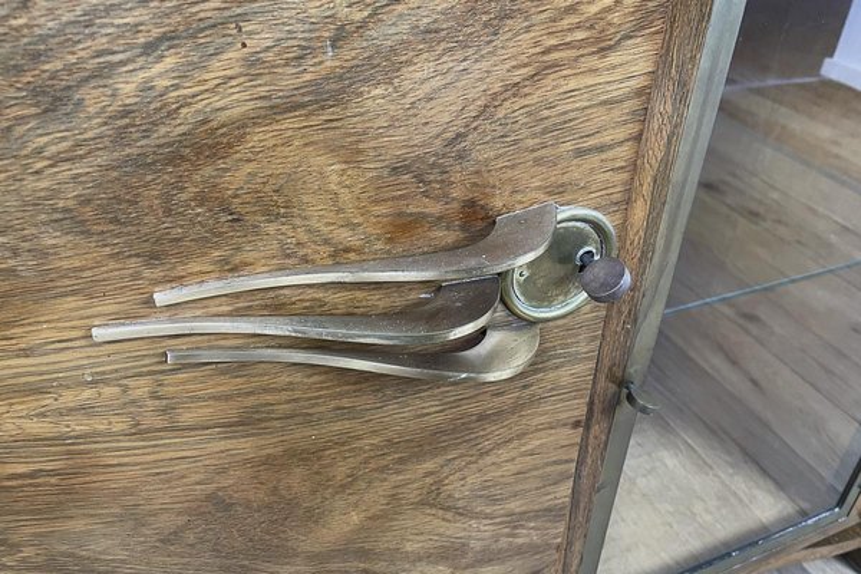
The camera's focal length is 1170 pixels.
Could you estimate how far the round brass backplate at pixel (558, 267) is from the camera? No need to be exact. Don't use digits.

forty-five centimetres

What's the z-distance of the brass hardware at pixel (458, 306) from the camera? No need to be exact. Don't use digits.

forty-two centimetres

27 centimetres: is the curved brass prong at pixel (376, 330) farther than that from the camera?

yes

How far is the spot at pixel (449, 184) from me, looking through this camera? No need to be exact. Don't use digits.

forty-one centimetres

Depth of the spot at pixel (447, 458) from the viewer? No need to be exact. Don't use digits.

forty-nine centimetres

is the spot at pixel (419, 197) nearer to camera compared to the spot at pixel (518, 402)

yes

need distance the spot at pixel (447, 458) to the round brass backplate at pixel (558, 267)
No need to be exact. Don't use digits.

ten centimetres

